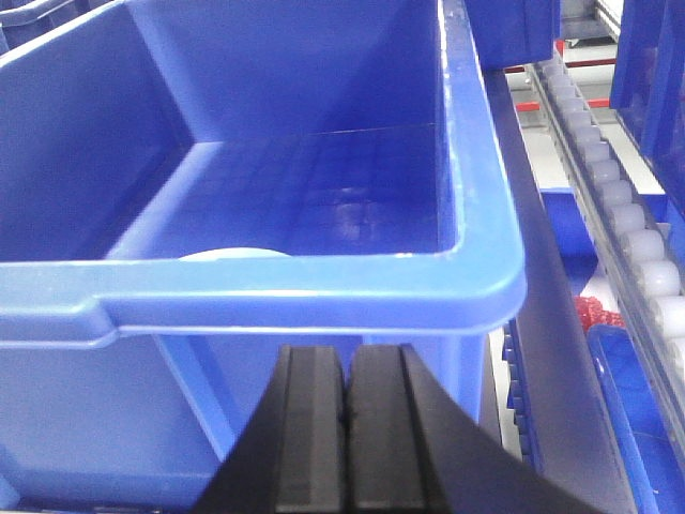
From the camera's viewpoint, the closer of the spot at x=415, y=36 and the spot at x=323, y=467 is the spot at x=323, y=467.
Measured point to point, the spot at x=77, y=118 and the spot at x=415, y=36 are 13.0 in apart.
The spot at x=124, y=42 sits 21.6 in from the camera.
The spot at x=218, y=40 has a depth from the camera of 22.3 in.
